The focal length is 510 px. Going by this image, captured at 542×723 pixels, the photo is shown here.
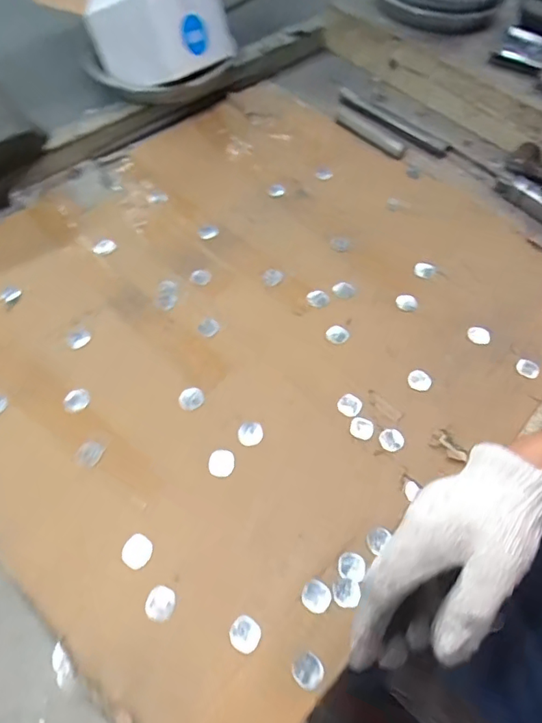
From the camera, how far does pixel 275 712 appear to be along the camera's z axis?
37.9cm

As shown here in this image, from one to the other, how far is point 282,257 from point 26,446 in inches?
13.54

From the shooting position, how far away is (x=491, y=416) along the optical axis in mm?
515

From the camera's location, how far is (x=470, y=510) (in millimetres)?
329

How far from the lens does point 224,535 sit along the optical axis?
45.1 cm

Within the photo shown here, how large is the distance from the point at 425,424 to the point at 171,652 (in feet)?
0.999

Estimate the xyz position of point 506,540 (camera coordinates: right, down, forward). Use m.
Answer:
(0.143, 0.109, 0.312)

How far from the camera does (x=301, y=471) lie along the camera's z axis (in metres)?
0.486

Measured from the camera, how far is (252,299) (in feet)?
1.925

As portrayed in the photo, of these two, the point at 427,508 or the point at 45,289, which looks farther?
the point at 45,289

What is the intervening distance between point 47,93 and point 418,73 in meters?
0.589

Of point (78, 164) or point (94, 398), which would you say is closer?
point (94, 398)

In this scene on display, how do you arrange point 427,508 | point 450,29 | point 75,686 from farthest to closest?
1. point 450,29
2. point 75,686
3. point 427,508

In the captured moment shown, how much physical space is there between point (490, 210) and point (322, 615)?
545 mm

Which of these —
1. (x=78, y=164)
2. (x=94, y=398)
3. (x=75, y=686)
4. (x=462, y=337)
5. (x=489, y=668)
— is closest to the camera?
(x=75, y=686)

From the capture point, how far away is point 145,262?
0.615 metres

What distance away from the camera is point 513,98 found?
701 millimetres

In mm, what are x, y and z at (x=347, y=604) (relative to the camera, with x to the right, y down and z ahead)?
(62, 199, 419)

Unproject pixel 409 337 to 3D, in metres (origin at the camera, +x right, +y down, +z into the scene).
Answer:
(0.152, -0.027, 0.566)

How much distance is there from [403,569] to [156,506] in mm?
227

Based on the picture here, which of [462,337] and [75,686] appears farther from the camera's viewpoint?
[462,337]

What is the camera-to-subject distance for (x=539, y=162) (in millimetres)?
695

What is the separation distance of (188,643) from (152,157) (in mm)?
599
